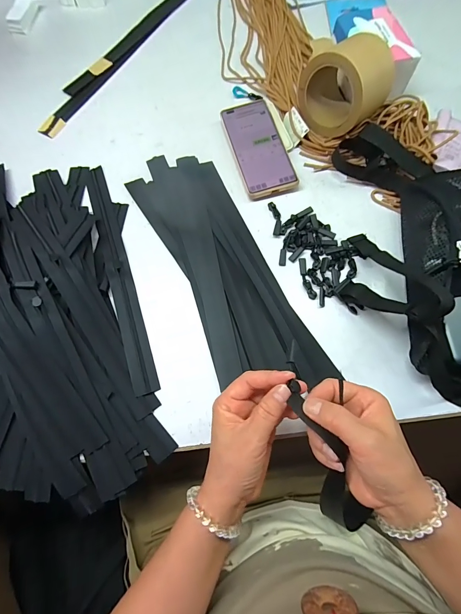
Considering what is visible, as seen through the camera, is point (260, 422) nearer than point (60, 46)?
Yes

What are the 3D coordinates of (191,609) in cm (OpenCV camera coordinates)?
(-3.2, 25.0, 26.1)

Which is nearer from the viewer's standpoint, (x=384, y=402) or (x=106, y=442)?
(x=384, y=402)

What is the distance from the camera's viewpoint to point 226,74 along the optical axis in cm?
53.9

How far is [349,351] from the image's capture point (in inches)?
15.52

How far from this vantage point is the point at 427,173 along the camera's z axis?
0.44 meters

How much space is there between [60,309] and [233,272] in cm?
21.5

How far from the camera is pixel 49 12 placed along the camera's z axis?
0.59 meters

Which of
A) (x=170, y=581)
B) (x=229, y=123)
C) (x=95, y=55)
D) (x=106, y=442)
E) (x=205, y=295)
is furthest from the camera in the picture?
(x=95, y=55)

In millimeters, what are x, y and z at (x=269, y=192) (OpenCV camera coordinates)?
(57, -165, 451)

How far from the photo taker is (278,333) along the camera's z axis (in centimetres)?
38.9

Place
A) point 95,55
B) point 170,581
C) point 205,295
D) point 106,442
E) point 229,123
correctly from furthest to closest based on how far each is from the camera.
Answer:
point 95,55
point 229,123
point 205,295
point 106,442
point 170,581

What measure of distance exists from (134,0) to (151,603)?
2.976 feet

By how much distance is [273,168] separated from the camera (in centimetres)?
45.6

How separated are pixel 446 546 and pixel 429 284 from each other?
9.09 inches

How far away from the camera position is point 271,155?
18.23 inches

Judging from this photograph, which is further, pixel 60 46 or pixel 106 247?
pixel 60 46

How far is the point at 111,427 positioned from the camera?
35.3cm

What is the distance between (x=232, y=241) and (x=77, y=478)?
13.42 inches

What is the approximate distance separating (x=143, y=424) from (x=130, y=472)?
5.1 cm

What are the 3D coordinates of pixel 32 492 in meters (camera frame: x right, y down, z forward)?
(-0.220, 0.206, 0.345)

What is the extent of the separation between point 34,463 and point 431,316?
0.46m

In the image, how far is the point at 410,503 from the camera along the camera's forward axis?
24.9cm
